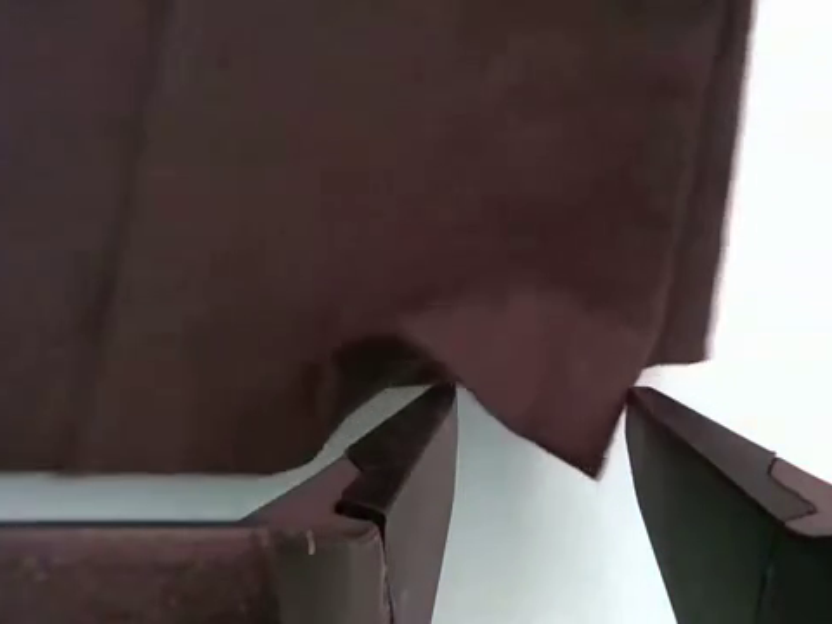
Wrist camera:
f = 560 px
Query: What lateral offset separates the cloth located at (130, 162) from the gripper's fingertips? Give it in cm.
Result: 9.2 cm left
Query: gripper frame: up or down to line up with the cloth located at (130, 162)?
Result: Up
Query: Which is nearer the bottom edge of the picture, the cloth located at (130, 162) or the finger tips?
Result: The finger tips
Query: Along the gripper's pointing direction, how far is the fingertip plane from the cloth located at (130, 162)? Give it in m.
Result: Approx. 0.036 m
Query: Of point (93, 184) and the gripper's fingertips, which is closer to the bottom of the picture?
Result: The gripper's fingertips
